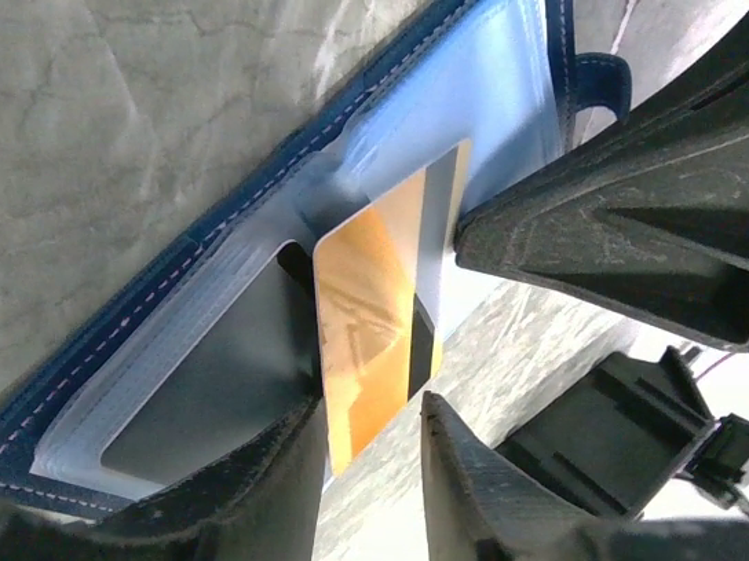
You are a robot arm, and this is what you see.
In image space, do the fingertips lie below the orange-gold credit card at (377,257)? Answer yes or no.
Yes.
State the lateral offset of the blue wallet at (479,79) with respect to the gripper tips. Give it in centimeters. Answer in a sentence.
The sideways correction needed to align the end effector with the blue wallet at (479,79) is 2.4 cm to the right.
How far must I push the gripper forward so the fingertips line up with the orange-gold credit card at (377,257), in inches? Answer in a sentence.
Only counting the approach direction, the orange-gold credit card at (377,257) is forward of the fingertip plane by 0.7 in.
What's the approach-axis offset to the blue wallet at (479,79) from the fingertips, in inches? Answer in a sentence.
The blue wallet at (479,79) lies ahead of the gripper tips, along the gripper axis, by 1.7 in.
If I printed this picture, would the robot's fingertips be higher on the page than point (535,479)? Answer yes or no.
Yes.
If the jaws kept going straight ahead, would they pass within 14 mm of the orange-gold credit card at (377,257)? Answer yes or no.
no
